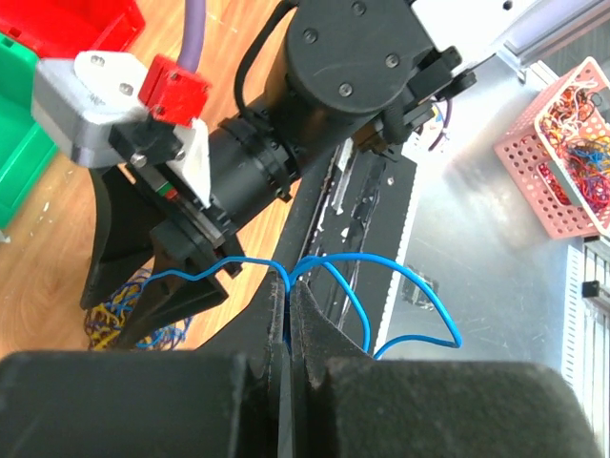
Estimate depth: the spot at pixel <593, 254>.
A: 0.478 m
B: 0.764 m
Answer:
B
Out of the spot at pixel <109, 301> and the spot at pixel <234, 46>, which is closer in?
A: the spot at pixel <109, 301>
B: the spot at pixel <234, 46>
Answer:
A
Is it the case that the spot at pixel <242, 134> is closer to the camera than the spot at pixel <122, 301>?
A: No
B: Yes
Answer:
B
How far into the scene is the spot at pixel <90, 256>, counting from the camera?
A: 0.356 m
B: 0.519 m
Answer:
A
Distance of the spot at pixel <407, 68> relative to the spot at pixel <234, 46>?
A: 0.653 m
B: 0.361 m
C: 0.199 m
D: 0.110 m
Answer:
B
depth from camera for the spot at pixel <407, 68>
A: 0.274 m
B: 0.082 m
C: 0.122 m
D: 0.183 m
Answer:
D
